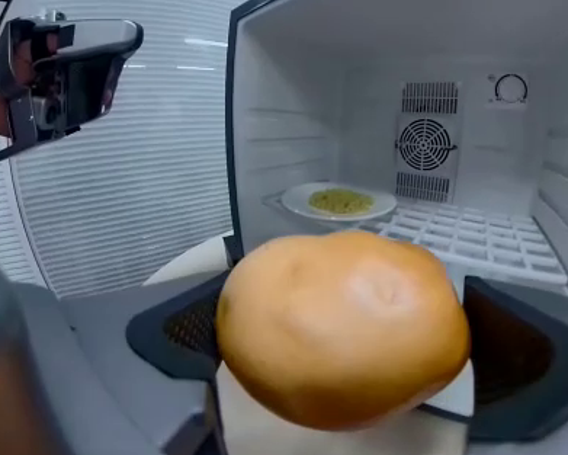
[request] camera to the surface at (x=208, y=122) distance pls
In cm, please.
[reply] around 76.0 centimeters
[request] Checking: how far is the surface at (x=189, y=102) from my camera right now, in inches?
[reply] around 27.7 inches
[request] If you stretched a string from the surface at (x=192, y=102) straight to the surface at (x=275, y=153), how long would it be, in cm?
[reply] around 59.8 centimeters
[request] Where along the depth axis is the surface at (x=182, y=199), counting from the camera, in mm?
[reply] around 830 millimeters
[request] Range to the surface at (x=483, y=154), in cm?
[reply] around 21.1 centimeters
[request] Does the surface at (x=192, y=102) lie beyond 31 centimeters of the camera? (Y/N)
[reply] Y
